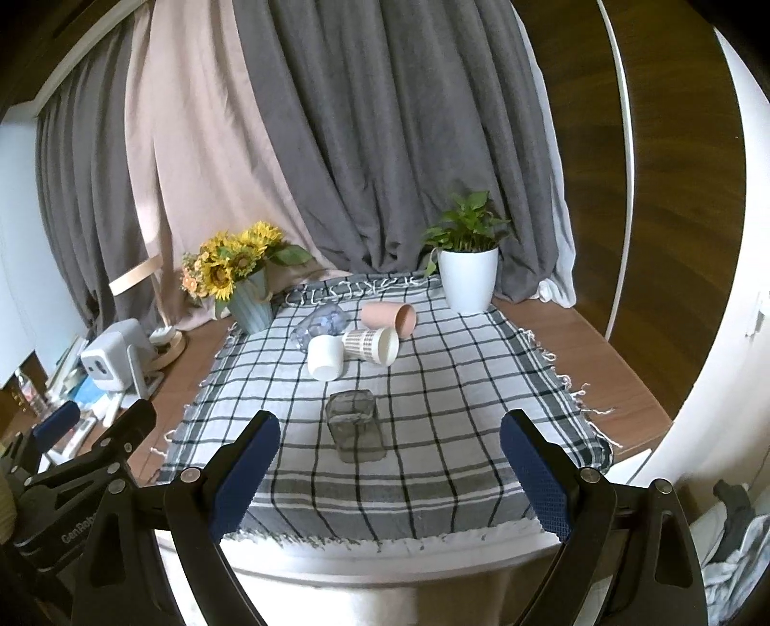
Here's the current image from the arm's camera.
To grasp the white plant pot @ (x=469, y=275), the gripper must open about 12.0 centimeters.
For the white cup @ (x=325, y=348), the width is 6.3 centimeters.
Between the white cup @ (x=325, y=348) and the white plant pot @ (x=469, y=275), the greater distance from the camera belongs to the white plant pot.
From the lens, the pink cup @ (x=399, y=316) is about 63.4 centimeters away.
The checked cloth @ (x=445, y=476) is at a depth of 34.0 centimeters.
